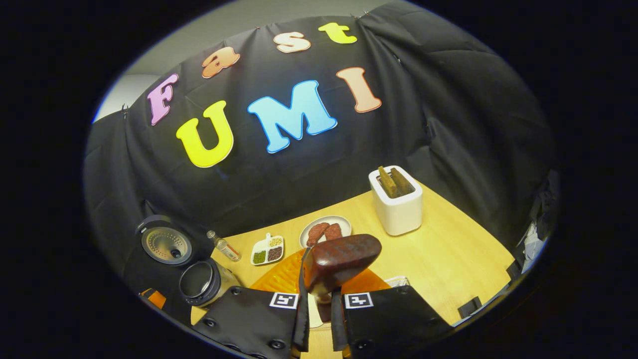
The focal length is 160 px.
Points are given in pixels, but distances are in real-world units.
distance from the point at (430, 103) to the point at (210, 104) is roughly 1.178 m
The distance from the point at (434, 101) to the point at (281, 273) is 1.002 m.
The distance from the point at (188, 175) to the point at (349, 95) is 0.986 m.
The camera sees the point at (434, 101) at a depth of 0.586 m.
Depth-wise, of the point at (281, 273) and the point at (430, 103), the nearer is the point at (281, 273).
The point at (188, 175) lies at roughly 0.661 m from the camera.
